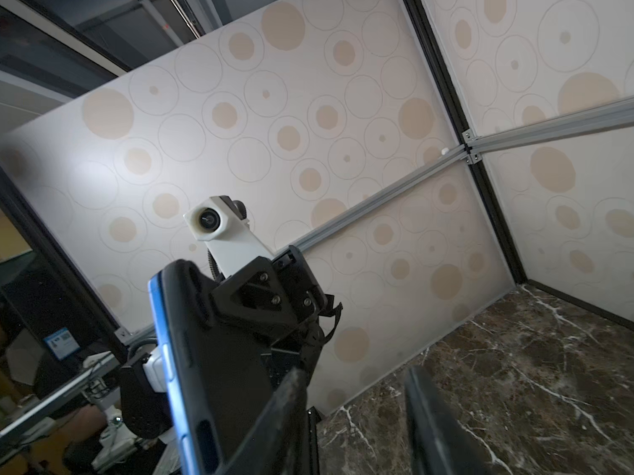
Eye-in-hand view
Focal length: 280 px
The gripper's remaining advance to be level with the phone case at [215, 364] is 3.7 centimeters.
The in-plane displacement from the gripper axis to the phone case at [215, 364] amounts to 7.1 centimeters left and 3.8 centimeters down.
